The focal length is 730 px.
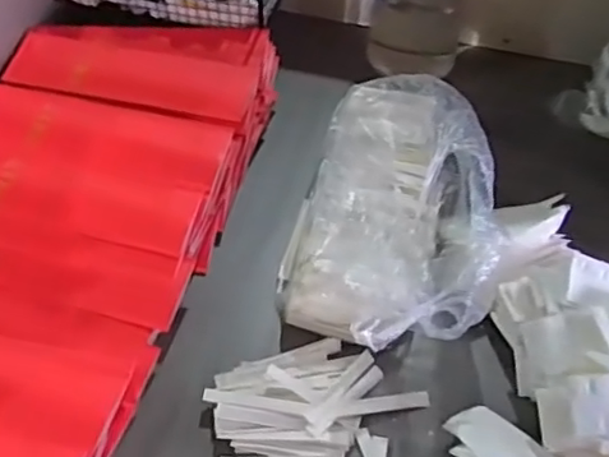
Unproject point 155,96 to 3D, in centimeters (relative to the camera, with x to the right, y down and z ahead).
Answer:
(-15.4, -13.7, 75.2)

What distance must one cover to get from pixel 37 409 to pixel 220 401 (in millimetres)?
146

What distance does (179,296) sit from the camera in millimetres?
660

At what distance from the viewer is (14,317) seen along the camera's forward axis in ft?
2.133

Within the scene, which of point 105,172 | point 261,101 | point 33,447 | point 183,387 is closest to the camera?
point 33,447

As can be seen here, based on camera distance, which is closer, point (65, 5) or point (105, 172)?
point (105, 172)

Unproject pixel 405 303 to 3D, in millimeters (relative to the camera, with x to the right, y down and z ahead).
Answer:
(82, 60, 588)

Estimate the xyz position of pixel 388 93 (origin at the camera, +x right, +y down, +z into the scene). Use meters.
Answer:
(0.085, -0.136, 0.737)

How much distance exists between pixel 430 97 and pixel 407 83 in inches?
1.29

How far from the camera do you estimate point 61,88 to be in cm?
75.5

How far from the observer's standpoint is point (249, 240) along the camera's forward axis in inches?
30.22

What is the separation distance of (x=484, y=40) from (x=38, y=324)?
0.657 m

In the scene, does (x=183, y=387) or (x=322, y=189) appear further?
(x=322, y=189)

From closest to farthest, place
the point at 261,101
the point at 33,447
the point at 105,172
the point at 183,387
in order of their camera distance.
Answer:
the point at 33,447, the point at 183,387, the point at 105,172, the point at 261,101

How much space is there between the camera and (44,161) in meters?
0.717

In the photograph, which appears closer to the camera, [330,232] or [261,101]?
[330,232]

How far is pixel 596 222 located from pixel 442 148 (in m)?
0.285

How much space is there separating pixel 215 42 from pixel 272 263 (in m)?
0.280

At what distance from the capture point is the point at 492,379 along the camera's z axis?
65.1 cm

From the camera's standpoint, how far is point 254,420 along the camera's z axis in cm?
60.7

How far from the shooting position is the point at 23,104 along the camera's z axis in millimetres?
746

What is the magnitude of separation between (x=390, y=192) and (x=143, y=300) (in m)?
0.250

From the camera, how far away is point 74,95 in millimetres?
752
